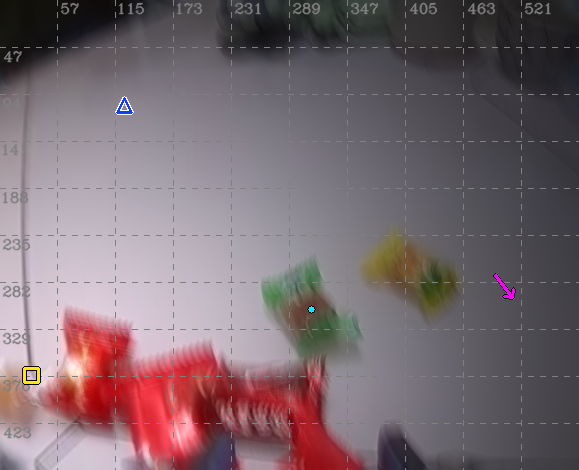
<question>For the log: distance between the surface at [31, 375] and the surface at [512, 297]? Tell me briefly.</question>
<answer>I get 242 mm.</answer>
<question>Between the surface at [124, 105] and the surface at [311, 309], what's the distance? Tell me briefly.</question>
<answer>Just about 282 mm.</answer>
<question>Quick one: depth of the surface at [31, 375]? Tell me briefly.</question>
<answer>The depth is 227 mm.</answer>
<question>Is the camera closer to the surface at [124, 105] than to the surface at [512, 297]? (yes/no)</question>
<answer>No.</answer>
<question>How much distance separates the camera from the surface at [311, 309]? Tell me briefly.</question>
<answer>I'd estimate 249 mm.</answer>
